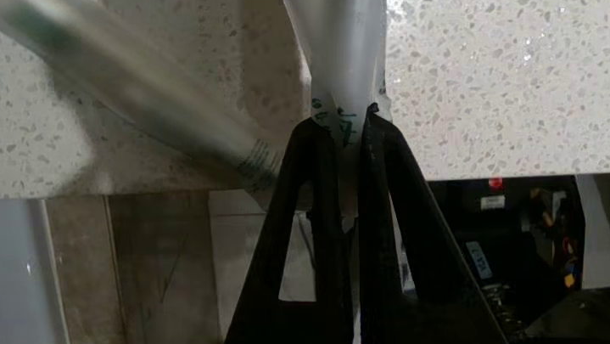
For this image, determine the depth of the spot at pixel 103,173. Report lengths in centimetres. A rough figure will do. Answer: Estimated at 26 cm.
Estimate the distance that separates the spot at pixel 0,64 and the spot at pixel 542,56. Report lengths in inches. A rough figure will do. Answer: My estimate is 10 in.
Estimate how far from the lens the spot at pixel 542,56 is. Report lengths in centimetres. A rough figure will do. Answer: Around 25 cm.
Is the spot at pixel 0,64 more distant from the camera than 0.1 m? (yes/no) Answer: Yes.
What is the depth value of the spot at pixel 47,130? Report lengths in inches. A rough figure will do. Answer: About 10 in from the camera.
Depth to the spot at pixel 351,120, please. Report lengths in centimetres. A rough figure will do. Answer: The depth is 11 cm.
